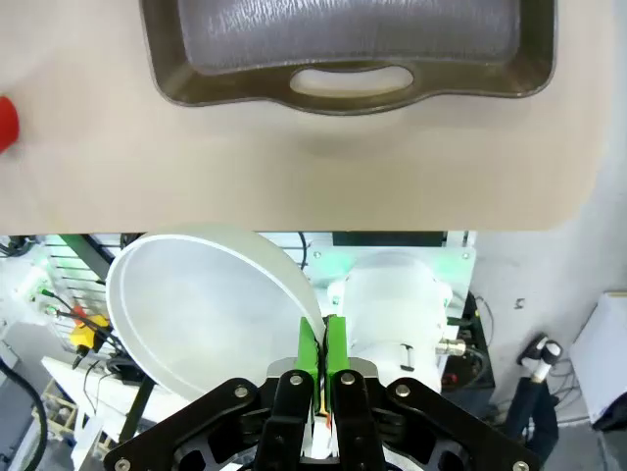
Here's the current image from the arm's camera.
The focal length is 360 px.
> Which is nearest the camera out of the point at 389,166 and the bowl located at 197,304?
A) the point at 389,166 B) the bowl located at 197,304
B
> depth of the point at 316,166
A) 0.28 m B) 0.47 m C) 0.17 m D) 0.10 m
A
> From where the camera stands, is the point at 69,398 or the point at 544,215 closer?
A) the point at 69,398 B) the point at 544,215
B
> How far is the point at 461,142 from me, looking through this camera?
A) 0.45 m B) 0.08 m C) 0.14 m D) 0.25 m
D
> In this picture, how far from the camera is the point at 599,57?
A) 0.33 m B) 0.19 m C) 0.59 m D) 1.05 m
B
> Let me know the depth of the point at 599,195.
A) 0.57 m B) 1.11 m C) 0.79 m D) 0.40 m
B
